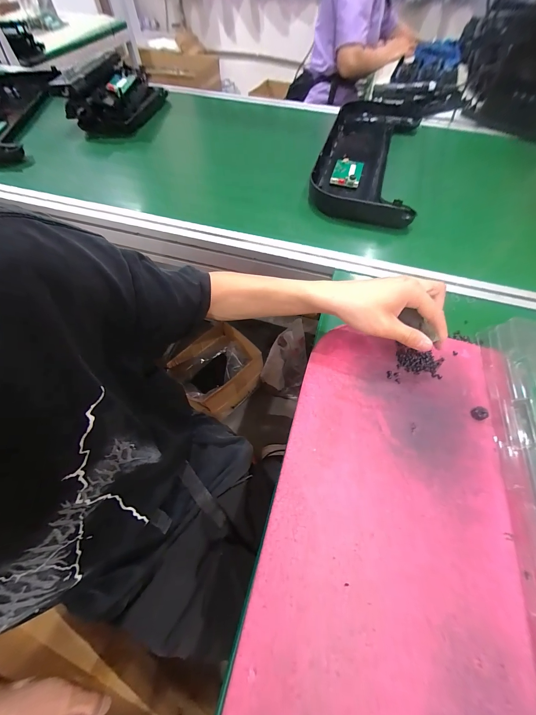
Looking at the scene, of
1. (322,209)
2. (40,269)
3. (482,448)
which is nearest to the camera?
(40,269)

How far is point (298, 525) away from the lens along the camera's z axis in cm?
25.8

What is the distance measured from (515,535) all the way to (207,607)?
39.6 cm

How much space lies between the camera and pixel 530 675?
20.8 centimetres

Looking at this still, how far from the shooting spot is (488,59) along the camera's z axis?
719mm

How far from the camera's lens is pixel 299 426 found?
30.5 centimetres

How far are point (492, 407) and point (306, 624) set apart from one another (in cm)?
30.0

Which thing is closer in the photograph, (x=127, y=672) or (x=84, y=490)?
(x=84, y=490)

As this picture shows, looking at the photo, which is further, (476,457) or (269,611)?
(476,457)

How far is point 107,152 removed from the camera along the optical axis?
2.237ft

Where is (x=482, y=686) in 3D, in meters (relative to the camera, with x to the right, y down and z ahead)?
(0.167, 0.256, 0.206)

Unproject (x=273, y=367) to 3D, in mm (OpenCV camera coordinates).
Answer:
(18, 36, 964)

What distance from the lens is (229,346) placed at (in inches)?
40.35

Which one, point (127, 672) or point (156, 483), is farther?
point (127, 672)

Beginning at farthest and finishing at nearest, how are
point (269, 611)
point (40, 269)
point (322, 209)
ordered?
point (322, 209) > point (269, 611) > point (40, 269)

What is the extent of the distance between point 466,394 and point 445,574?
19.2 cm

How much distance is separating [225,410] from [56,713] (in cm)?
74.4

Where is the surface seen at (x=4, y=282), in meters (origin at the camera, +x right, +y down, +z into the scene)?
(-0.156, -0.044, 0.156)

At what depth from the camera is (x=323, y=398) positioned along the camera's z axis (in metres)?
0.322

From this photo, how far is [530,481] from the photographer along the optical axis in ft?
0.867

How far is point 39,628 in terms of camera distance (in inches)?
22.90

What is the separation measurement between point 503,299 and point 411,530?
37.4 cm

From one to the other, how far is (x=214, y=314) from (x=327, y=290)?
171mm
